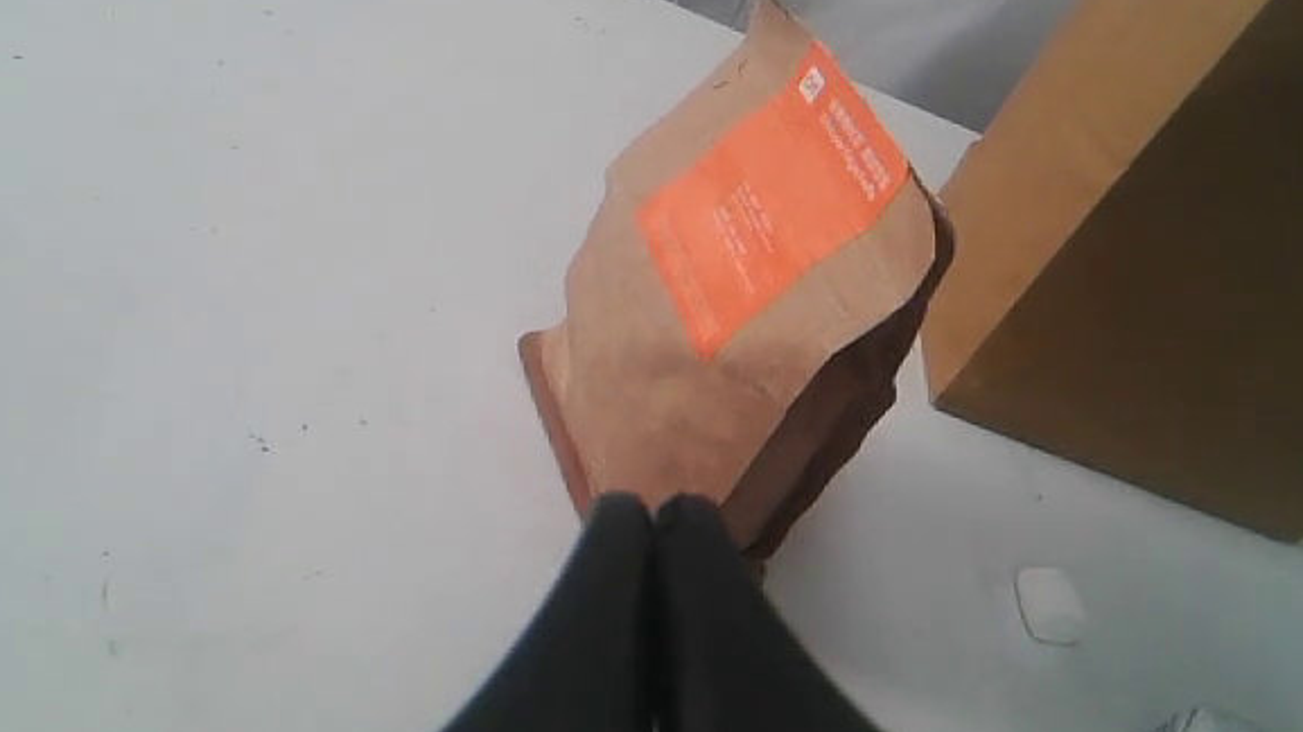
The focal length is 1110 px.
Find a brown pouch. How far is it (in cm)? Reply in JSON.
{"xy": [744, 283], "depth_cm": 33.8}
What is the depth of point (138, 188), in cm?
42.8
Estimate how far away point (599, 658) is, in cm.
8.4
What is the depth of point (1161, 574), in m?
0.520
